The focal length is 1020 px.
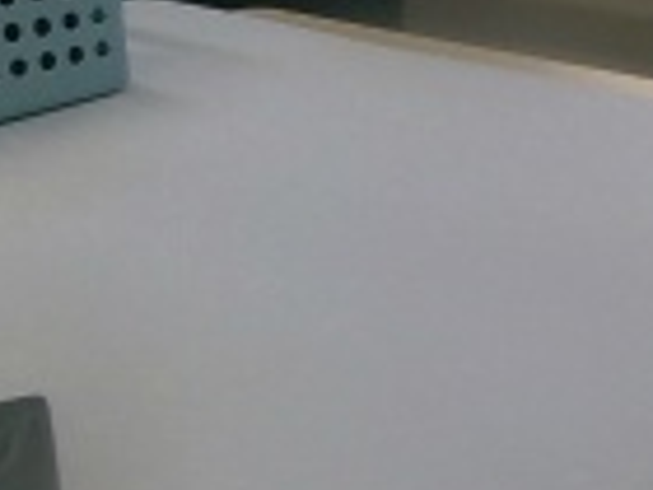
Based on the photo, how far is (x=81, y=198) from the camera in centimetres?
40.0

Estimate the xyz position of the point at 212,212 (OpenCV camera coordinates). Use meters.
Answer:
(-0.040, -0.011, 0.382)

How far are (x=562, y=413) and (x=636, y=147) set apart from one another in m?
0.21

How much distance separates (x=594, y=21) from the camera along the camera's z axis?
1.62 m

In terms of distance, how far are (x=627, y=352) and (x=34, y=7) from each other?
321mm

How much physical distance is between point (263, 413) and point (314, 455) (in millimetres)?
24

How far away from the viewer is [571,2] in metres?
1.64

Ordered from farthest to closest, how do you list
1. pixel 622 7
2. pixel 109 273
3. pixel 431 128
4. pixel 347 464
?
pixel 622 7 > pixel 431 128 > pixel 109 273 > pixel 347 464

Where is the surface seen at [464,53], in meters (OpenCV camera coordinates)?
(0.086, -0.115, 0.629)

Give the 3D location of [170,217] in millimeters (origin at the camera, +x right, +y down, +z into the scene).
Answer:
(-55, -9, 381)

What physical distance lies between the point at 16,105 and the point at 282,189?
0.15m

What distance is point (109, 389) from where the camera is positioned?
0.28 m

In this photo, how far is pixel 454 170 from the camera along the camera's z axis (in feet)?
1.35

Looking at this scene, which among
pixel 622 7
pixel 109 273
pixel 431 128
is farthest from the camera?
pixel 622 7

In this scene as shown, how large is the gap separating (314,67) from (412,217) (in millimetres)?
206

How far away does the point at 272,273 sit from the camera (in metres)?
0.33

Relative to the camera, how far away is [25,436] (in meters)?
0.09

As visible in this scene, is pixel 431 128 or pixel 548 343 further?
pixel 431 128

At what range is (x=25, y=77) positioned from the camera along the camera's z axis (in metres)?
0.49

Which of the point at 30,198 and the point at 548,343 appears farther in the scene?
the point at 30,198

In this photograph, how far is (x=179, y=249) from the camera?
35.5 cm

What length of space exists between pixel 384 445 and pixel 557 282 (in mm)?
101

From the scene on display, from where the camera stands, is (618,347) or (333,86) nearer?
(618,347)
